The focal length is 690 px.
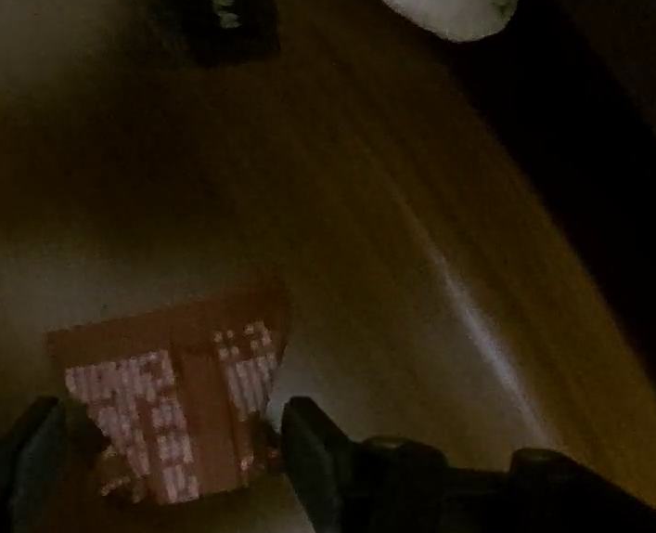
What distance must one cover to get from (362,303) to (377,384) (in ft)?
0.079

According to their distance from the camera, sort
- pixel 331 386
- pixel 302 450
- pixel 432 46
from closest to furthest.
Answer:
pixel 302 450 < pixel 331 386 < pixel 432 46

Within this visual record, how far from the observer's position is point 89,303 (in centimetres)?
18.5

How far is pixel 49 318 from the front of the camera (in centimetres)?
18.2

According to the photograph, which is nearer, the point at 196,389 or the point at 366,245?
the point at 196,389

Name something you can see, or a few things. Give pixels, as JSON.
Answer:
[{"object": "crumpled red printed wrapper", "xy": [182, 407]}]

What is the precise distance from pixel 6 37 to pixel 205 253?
0.339ft

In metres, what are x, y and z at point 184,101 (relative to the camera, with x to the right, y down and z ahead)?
(-0.044, -0.052, 0.210)

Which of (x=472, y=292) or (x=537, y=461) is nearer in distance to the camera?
(x=537, y=461)

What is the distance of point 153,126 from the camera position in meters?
0.205

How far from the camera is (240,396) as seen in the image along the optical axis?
0.168m

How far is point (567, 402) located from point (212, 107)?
14.6 cm

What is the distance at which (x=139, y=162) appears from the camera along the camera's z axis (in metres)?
0.201

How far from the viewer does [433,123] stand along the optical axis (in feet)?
0.743

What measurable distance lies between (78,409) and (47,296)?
3.5 cm

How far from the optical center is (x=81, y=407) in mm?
171

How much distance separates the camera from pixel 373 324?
20.0cm

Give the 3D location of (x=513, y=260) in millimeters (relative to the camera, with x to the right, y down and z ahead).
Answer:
(61, -2, 219)
